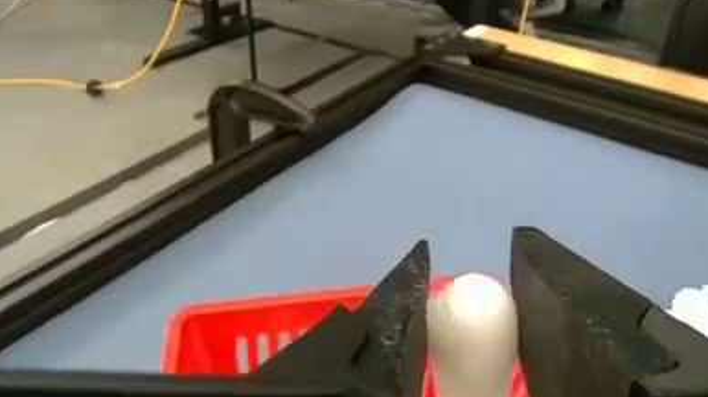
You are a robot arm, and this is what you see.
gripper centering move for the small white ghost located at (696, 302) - 12.8 cm to the right; 10.6 cm down
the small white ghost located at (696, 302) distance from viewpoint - 27.7 cm
